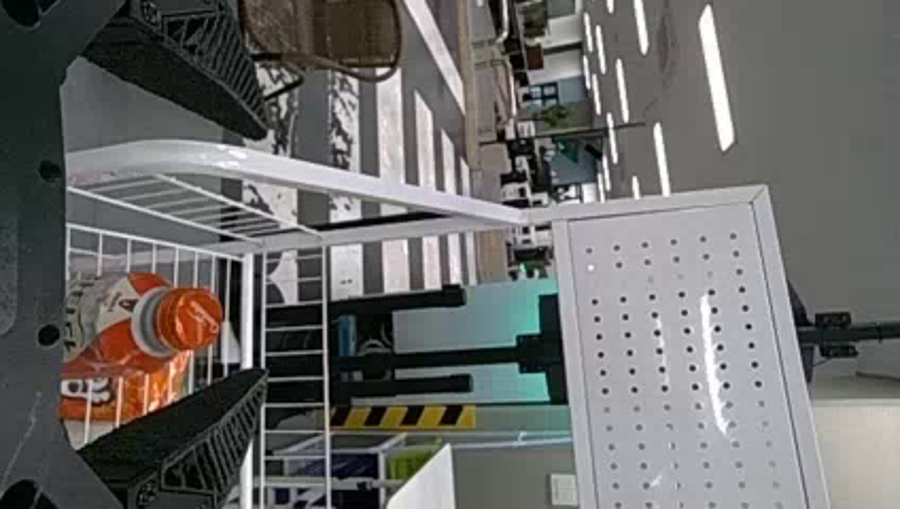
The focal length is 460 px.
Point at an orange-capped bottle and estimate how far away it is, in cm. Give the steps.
Location: (139, 321)
Endpoints: (143, 274), (143, 372)
Apparent span = 372 - 274 = 98 px
Physical span ≈ 5.9 cm
Depth = focal length · physical span / apparent span = 460 · 5.9 / 98 = 27.7 cm
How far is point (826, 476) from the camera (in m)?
1.720
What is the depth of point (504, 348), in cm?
135.5
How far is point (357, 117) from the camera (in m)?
3.279
